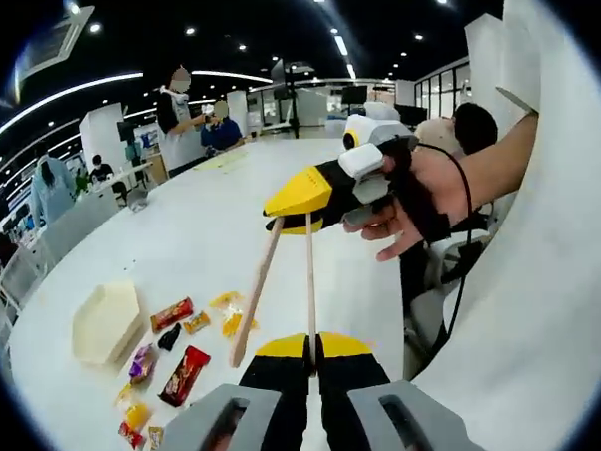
Q1. Camera distance of the spot at pixel (256, 234)?
A1. 47.0 centimetres.

Q2. Camera distance of the spot at pixel (158, 220)?
A2. 60.5 centimetres.

Q3. Camera distance of the spot at pixel (178, 303)?
A3. 29.0 centimetres.

Q4. Camera distance of the spot at pixel (187, 143)?
A4. 129.7 centimetres.

Q5. Camera distance of the spot at pixel (206, 239)?
A5. 47.1 centimetres.

Q6. Camera distance of the spot at pixel (398, 100)?
A6. 526.9 centimetres.

Q7. Please determine how far apart the spot at pixel (256, 234) and the spot at pixel (206, 239) are.
A7. 12.6 centimetres.

Q8. Compute the depth of the spot at pixel (174, 145) in camera coordinates.
A8. 120.6 centimetres.

